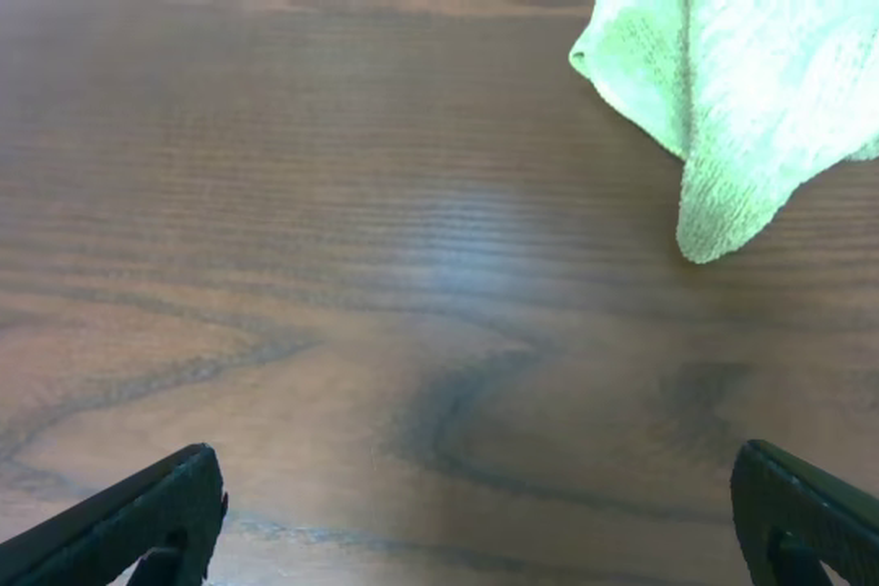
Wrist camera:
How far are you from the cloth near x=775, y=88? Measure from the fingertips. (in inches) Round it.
Roughly 7 in.

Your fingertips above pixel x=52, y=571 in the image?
Yes.

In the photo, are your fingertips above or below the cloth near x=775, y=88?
Below.

